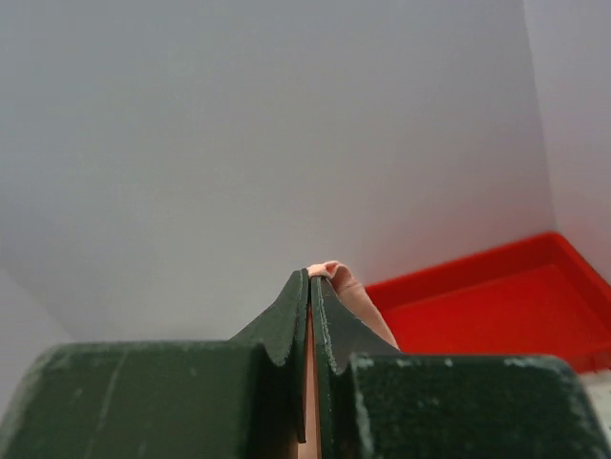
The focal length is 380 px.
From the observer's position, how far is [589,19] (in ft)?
1.47

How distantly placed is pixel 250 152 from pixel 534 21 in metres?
0.50

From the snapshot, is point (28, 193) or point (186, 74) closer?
point (186, 74)

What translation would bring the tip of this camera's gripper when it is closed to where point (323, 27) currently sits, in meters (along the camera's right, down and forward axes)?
(0.017, -0.347, 0.442)

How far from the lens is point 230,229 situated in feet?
2.61

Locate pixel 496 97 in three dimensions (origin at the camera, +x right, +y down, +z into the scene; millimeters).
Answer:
(316, -237, 640)

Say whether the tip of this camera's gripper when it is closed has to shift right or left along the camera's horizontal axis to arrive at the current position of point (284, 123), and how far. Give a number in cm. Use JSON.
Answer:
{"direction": "left", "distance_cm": 5.1}

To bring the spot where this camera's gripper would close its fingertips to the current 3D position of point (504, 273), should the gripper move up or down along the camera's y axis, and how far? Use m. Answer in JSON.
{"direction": "down", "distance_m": 0.064}

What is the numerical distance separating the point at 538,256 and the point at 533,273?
0.134 feet

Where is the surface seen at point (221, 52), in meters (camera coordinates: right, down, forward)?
(-0.150, -0.301, 0.614)

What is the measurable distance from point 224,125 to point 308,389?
0.65 m

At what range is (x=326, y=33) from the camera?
59.6 centimetres

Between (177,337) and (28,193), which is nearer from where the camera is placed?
(28,193)

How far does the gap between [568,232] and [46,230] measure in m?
1.07

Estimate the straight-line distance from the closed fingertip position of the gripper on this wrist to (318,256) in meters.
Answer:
0.68

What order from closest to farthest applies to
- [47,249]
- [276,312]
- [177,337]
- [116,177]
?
[276,312]
[116,177]
[47,249]
[177,337]

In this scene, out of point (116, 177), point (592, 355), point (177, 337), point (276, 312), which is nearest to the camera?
point (276, 312)

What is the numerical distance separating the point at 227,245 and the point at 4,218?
1.574 feet

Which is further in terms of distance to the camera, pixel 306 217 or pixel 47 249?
pixel 47 249

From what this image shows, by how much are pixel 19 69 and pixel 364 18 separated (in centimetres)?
58.5

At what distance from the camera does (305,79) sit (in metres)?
0.63

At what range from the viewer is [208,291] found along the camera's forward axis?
0.89 meters

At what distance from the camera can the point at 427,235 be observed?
2.607 feet

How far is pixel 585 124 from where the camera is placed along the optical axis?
0.53 metres

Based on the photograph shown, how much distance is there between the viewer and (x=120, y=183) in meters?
0.74

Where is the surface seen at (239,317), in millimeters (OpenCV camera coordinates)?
(-184, 205, 932)

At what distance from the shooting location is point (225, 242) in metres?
0.81
